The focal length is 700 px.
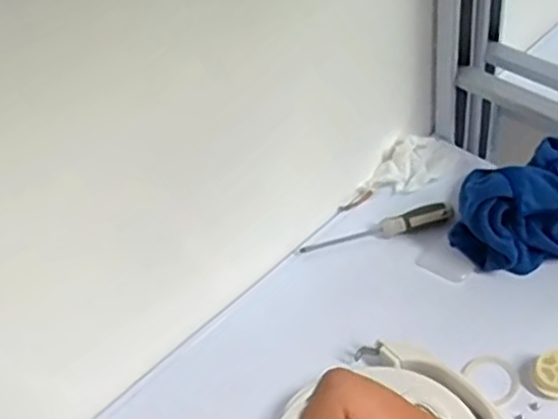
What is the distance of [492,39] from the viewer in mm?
912

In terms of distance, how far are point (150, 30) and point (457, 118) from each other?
412 millimetres

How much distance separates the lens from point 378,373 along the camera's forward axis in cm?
68.8

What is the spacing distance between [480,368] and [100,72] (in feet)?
1.77

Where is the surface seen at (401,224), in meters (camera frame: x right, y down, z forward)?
(0.147, 0.018, 0.830)

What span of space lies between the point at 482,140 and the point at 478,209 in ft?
0.86

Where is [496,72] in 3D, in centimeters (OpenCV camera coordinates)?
(28.7, -18.0, 91.4)

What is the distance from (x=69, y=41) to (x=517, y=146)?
0.60 meters

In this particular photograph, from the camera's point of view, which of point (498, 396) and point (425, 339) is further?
point (425, 339)

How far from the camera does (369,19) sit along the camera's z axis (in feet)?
2.70

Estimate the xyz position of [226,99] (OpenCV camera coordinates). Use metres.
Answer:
(-0.062, -0.132, 0.862)

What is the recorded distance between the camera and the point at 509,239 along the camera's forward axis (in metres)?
0.74

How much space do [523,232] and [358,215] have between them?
213 millimetres

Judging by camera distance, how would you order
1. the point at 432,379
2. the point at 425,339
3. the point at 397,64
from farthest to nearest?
the point at 397,64 → the point at 425,339 → the point at 432,379

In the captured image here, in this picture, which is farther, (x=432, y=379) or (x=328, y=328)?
(x=328, y=328)

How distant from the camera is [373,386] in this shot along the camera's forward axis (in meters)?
0.24

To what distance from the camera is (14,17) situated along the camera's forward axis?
823mm

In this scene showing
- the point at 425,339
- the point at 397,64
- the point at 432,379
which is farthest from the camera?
the point at 397,64

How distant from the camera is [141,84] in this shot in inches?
33.26

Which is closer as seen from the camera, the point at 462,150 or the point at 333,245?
the point at 333,245

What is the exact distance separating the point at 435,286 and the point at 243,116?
12.12 inches

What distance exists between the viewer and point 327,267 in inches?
32.63

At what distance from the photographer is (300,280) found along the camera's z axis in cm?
82.7
